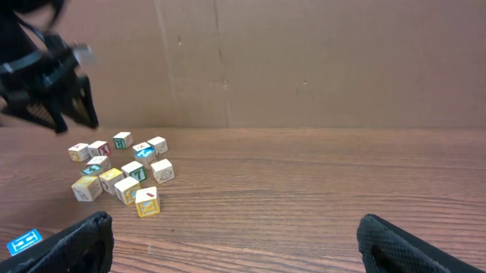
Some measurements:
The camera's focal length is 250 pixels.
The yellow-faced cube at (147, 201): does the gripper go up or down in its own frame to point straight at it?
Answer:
down
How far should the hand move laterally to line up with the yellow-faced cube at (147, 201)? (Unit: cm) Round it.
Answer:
left by 14 centimetres
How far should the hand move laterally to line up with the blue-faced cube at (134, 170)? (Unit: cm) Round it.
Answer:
left by 19 centimetres
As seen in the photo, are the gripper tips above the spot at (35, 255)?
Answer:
yes
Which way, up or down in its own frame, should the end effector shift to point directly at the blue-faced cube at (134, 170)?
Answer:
down
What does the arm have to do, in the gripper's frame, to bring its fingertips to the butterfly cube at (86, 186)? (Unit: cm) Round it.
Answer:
left by 26 centimetres, down by 17 centimetres, forward by 26 centimetres
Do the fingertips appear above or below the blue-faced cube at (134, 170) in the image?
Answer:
below
